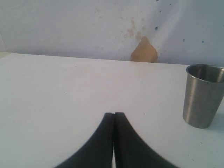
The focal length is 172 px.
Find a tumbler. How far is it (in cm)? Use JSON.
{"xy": [203, 95], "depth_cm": 32.6}
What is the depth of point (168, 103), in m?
0.446
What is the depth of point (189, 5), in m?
0.613
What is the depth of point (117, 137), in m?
0.091
